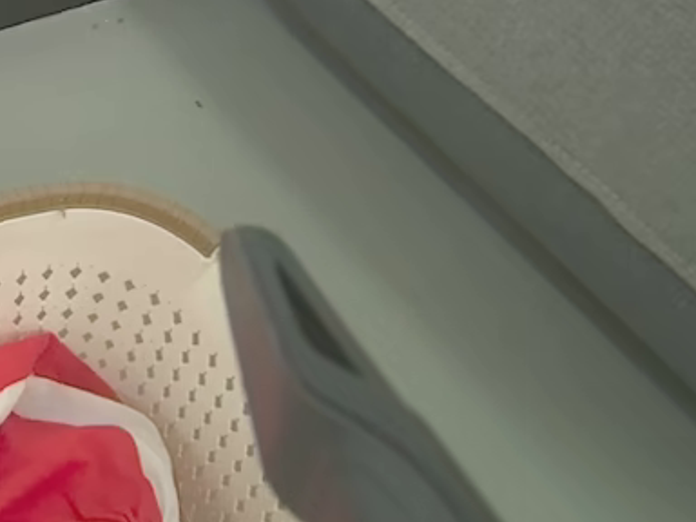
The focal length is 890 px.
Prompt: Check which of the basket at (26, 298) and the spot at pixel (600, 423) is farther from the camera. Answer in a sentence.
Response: The more distant is the spot at pixel (600, 423).

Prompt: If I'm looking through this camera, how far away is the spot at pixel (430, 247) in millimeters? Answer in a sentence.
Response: It's roughly 633 millimetres from the lens.

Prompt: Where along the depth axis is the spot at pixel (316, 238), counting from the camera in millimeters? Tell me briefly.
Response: Roughly 600 millimetres from the viewpoint.

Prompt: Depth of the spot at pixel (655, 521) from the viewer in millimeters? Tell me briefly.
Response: 573 millimetres, roughly.

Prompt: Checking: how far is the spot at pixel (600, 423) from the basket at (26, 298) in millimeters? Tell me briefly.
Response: Looks like 356 millimetres.

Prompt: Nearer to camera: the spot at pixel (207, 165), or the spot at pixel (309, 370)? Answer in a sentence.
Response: The spot at pixel (309, 370) is nearer.

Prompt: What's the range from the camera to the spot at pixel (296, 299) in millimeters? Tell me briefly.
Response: Looks like 94 millimetres.

